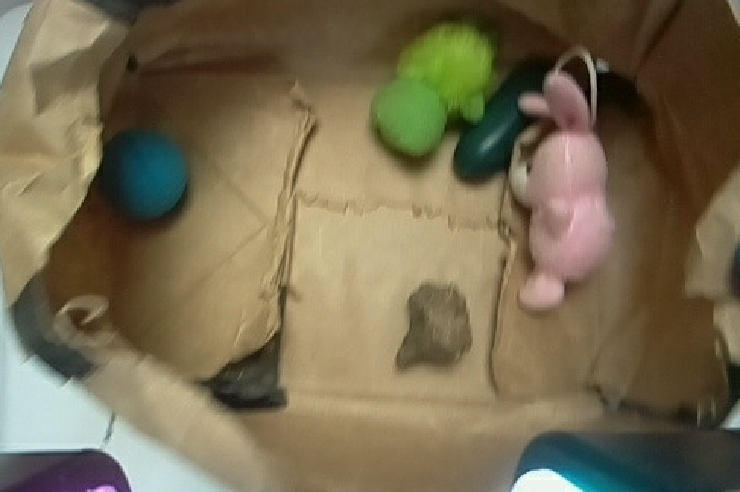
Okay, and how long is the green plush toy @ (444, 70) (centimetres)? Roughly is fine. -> 6 cm.
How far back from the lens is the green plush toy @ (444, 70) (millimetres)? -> 217 mm.
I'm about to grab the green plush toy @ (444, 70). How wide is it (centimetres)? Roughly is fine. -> 4 cm.
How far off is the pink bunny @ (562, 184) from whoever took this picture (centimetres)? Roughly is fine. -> 21 cm.
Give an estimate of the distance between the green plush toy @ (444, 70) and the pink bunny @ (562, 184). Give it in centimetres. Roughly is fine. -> 7 cm.
